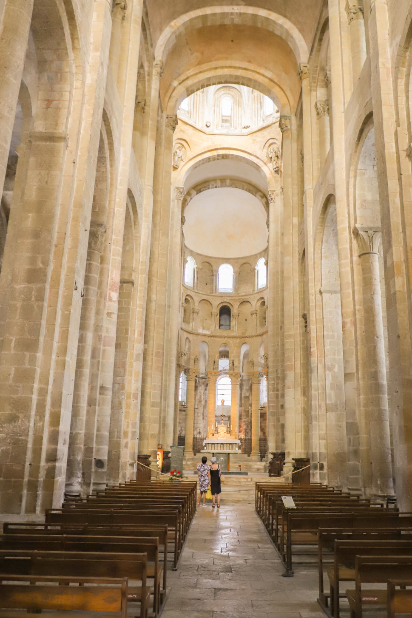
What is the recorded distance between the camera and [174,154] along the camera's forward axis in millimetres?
32063

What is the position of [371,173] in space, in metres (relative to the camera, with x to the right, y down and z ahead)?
(4.39, -3.60, 13.92)

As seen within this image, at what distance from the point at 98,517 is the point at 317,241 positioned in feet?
44.8

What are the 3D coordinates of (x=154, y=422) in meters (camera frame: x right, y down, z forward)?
(-1.95, 4.29, 20.42)

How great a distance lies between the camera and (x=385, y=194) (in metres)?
10.2

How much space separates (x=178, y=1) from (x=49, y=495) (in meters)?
19.3

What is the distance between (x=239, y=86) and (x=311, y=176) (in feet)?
60.3

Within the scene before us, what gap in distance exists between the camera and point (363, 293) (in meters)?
13.4

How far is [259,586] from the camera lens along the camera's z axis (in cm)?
617

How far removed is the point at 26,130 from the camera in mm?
10069

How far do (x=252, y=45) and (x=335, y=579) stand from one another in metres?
23.8

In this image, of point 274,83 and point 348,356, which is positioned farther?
point 274,83

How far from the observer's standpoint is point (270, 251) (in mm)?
29933

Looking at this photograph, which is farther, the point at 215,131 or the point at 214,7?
the point at 215,131

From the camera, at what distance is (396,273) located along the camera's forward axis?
31.0 ft

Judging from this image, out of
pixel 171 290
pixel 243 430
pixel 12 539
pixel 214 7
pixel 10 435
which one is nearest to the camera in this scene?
pixel 12 539

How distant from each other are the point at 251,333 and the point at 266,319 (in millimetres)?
5977

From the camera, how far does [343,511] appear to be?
7.73m

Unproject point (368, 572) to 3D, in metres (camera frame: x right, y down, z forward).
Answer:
(1.16, 1.87, 3.82)

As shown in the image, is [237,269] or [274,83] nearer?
[274,83]

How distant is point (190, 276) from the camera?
42.1 meters

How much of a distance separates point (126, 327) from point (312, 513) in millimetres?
10806

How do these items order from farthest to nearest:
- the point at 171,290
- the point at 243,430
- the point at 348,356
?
1. the point at 243,430
2. the point at 171,290
3. the point at 348,356
